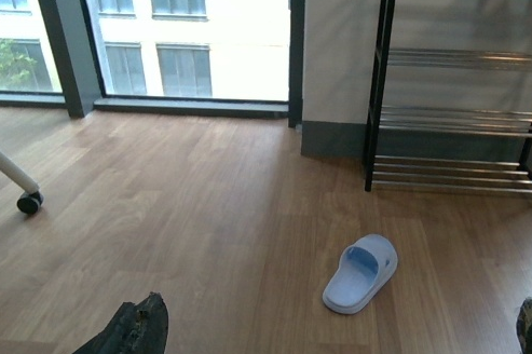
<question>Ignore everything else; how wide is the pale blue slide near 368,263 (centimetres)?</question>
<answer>about 10.3 cm</answer>
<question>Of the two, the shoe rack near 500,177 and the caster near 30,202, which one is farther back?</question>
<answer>the shoe rack</answer>
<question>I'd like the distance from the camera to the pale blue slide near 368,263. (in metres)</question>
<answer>about 0.865 m</answer>
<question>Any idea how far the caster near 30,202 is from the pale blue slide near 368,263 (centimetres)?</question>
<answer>about 84.9 cm</answer>
